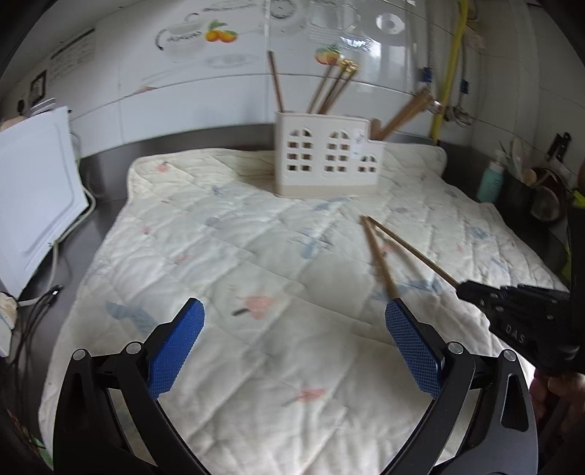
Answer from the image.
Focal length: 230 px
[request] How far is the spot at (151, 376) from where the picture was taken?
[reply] approx. 2.1 inches
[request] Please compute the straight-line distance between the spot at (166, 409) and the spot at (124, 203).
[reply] approx. 17.7 inches
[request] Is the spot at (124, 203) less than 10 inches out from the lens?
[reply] no
